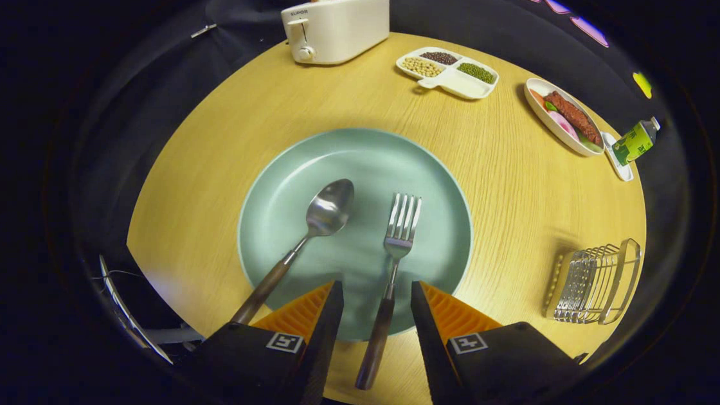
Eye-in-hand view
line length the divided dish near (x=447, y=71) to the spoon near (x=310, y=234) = 34 centimeters
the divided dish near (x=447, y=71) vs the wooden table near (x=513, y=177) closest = the wooden table
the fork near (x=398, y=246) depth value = 17 centimeters
